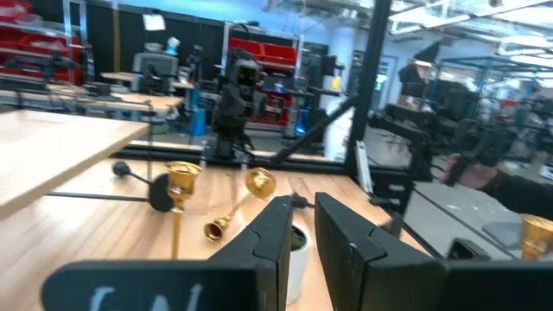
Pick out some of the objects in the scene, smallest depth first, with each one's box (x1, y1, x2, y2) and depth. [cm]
1. gold goblet: [166, 162, 201, 260], 25.3 cm
2. wooden board: [0, 111, 148, 219], 28.6 cm
3. wooden board: [0, 160, 389, 311], 38.9 cm
4. gold goblet: [204, 168, 276, 242], 57.8 cm
5. wooden board: [0, 86, 182, 114], 207.7 cm
6. red storage bin: [22, 70, 82, 85], 239.7 cm
7. red storage bin: [19, 35, 80, 60], 395.5 cm
8. red storage bin: [262, 43, 296, 66], 466.2 cm

